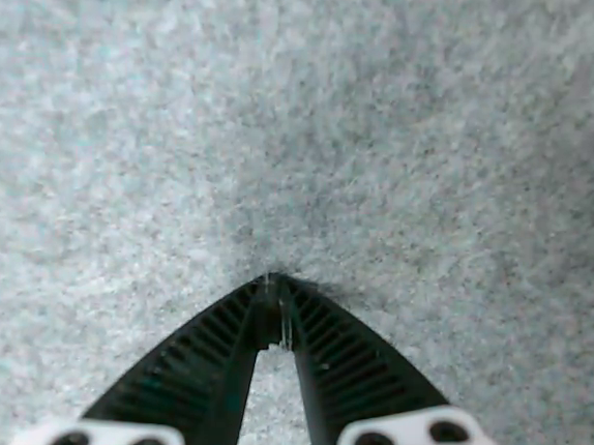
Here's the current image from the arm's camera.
### For this image, determine the depth of the spot at pixel (201, 324).
(a) 44 cm (b) 10 cm (c) 21 cm
b

### How far does the camera sit from the spot at pixel (196, 117)?
(a) 3 cm (b) 11 cm (c) 6 cm
b

### What distance is the spot at pixel (87, 164) from the camera at?
(a) 11 cm (b) 55 cm (c) 32 cm (d) 19 cm
a

### which one is more distant the spot at pixel (397, 143) or the spot at pixel (591, 425)
(a) the spot at pixel (397, 143) (b) the spot at pixel (591, 425)
b

### please estimate depth for the spot at pixel (189, 270)
(a) 47 cm (b) 30 cm (c) 12 cm (d) 19 cm
c

